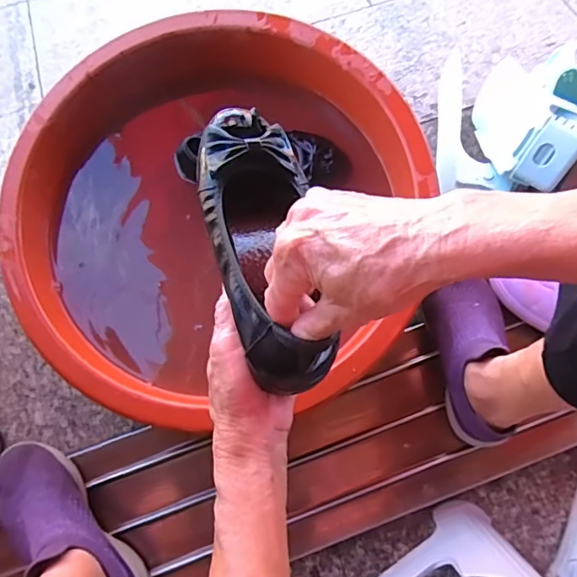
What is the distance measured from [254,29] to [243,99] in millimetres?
95

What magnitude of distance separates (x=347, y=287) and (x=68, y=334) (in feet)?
1.549

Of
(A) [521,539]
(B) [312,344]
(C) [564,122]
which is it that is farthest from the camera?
(A) [521,539]

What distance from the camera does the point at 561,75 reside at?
2.244ft

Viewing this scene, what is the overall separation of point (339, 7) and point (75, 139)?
54.1 cm

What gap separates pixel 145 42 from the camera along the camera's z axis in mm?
668

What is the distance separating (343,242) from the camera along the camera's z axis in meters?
0.255

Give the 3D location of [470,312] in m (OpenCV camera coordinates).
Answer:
(0.222, 0.029, 0.608)

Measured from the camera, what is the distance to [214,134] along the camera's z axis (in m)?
0.395

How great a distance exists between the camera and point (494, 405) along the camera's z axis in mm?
548

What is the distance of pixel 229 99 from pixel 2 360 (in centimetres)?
50.1

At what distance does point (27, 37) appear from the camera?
0.951 metres

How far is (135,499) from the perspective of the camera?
90.0cm

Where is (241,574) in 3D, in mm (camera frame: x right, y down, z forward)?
(-28, 171, 297)

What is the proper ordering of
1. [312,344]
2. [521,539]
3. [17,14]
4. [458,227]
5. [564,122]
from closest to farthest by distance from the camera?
[458,227] → [312,344] → [564,122] → [521,539] → [17,14]

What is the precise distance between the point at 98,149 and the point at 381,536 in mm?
654

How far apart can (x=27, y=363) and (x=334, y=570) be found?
51.0cm

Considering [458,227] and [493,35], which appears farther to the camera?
[493,35]

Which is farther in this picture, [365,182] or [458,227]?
[365,182]

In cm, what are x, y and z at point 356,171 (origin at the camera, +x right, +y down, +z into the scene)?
(9.5, -16.3, 69.2)

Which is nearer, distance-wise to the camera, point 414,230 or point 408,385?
point 414,230

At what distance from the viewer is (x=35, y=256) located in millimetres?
637

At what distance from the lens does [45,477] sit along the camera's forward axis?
600 mm
